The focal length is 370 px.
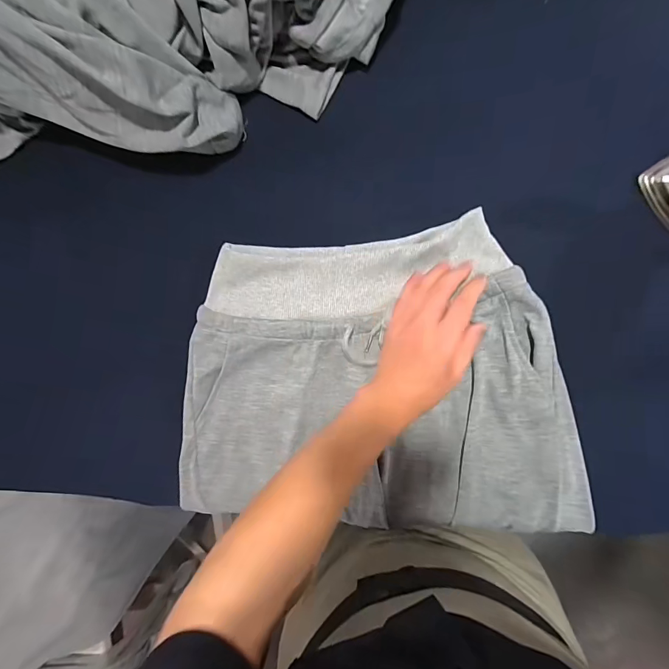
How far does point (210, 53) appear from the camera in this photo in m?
0.363

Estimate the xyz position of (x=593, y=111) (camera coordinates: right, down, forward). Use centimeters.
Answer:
(28.9, -24.8, 40.9)

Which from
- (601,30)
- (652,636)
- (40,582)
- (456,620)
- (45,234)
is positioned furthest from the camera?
(652,636)

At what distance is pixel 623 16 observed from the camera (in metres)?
0.377

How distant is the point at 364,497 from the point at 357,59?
1.581 ft

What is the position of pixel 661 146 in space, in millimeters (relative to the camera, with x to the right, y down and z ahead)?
(343, -197, 386)

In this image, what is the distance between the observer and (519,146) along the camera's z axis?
1.502 feet

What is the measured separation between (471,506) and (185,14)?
0.570 meters

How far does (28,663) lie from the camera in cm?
63.3

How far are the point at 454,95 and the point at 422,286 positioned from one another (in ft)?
0.923

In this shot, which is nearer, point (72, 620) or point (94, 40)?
point (94, 40)

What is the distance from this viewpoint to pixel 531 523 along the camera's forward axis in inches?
16.37

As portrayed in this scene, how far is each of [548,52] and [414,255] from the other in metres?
0.287

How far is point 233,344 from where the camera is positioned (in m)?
0.414

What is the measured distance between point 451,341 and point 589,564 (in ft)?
4.708

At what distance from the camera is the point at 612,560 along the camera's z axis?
49.07 inches

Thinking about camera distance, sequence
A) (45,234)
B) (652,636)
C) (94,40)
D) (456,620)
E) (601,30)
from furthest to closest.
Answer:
(652,636)
(45,234)
(601,30)
(94,40)
(456,620)

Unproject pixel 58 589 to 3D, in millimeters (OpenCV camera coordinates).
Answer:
(-489, 451, 651)

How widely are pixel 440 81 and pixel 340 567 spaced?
61.9cm

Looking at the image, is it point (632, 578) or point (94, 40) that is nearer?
point (94, 40)

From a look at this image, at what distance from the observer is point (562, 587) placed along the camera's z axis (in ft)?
4.269

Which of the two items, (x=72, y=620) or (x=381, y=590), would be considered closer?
(x=381, y=590)

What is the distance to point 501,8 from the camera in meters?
0.423
